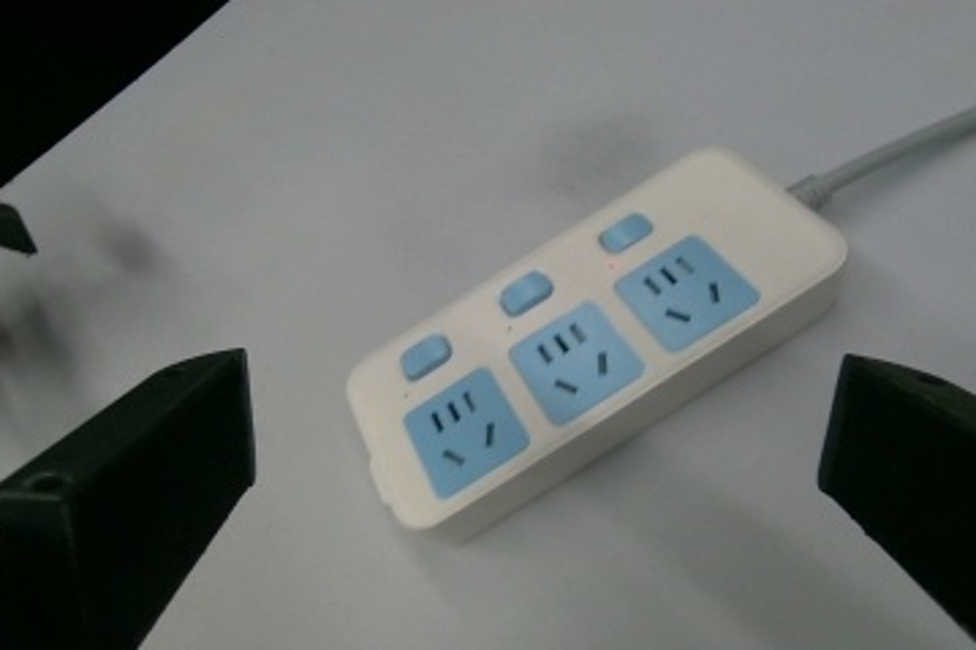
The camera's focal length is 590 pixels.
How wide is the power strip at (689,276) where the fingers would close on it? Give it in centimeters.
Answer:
7.2 cm.
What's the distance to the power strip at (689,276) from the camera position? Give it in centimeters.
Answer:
19.0 cm.
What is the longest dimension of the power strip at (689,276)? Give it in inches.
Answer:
6.5 in.
